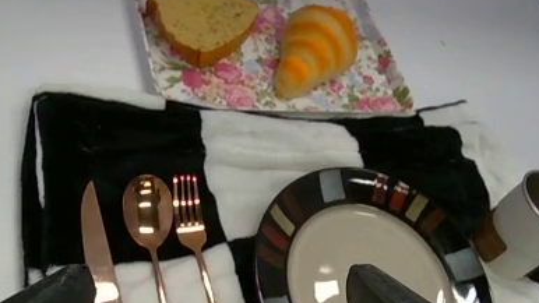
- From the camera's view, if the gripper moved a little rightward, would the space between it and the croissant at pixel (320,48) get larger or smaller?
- smaller
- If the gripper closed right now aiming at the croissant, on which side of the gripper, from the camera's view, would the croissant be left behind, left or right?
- right
